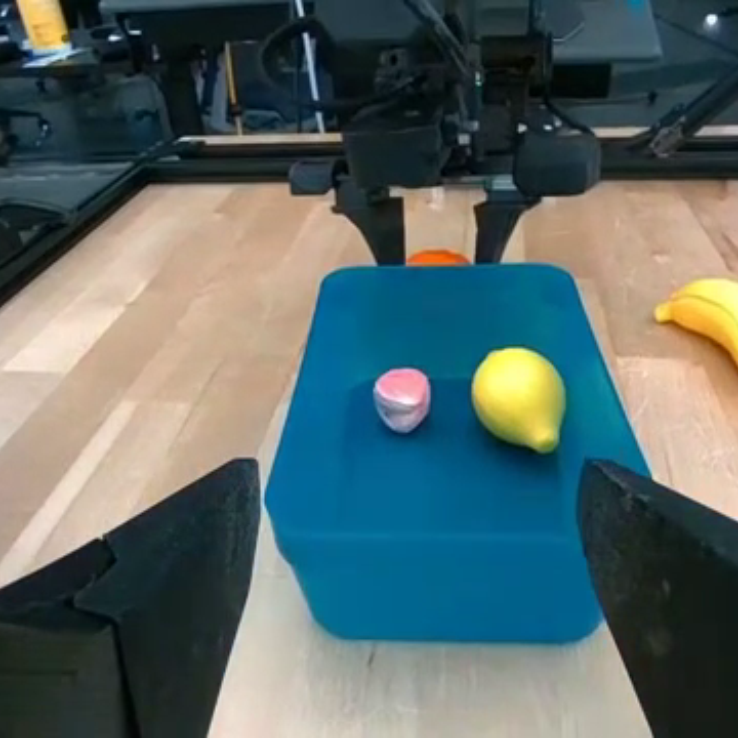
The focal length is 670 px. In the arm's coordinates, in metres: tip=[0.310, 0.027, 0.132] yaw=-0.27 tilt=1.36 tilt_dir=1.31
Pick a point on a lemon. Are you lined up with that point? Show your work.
Lemon: pixel (519, 396)
Spot straight below the gripper: below the picture
Error right in the picture ≈ 0.056 m
Error up in the picture ≈ 0.170 m
Picture right, in the arm's axes = (cos(yaw), sin(yaw)) = (cos(-0.27), sin(-0.27)) = (0.964, -0.267)
Picture up, in the arm's axes = (-sin(yaw), cos(yaw)) = (0.267, 0.964)
Move = error right × picture right + error up × picture up = 0.056 × (0.964, -0.267) + 0.170 × (0.267, 0.964) = (0.099, 0.149) m
Goal = tip + move = (0.310, 0.027) + (0.099, 0.149) = (0.409, 0.176) m
Distance to move = √(0.099² + 0.149²) = 0.179 m
Lined up (within 0.02 m)? 0.179 ≥ 0.02, so no
